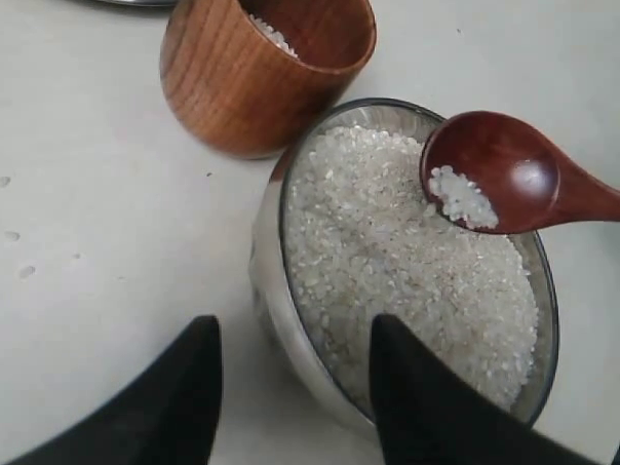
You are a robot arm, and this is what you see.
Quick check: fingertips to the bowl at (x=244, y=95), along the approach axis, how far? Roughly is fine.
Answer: 9 cm.
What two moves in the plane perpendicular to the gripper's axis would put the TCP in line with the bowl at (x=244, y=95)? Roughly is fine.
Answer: Left: 2 cm / up: 5 cm.
